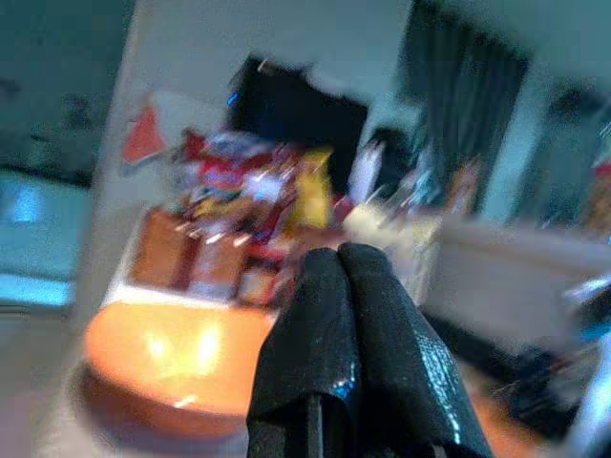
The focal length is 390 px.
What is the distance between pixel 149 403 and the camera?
25.5cm

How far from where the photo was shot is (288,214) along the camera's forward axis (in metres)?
0.69

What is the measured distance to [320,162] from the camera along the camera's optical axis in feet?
2.36

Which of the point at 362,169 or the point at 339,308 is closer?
the point at 339,308

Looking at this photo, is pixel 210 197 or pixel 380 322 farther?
pixel 210 197

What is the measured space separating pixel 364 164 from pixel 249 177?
0.29 metres

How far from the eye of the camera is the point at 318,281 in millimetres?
74

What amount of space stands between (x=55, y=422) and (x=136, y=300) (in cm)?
31.7

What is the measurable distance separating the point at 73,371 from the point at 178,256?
302mm

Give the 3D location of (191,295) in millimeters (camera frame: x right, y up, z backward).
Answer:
(-189, -107, -626)

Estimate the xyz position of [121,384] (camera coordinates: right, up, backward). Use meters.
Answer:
(-0.122, -0.101, -0.252)

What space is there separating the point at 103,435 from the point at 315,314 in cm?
25.9

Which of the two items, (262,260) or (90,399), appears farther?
(262,260)

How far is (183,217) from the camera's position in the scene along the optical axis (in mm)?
626

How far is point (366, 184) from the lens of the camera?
2.751ft

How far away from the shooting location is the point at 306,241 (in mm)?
647

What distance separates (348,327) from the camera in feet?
0.21

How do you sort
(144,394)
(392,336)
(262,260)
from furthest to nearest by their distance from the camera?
(262,260) > (144,394) > (392,336)

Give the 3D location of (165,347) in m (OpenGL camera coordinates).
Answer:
(-0.128, -0.106, -0.348)

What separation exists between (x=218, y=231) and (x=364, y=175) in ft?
1.17

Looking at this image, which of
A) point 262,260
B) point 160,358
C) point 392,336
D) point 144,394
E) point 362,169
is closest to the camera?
point 392,336

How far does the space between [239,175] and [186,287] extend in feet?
0.66

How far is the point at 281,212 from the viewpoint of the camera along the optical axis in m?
0.67
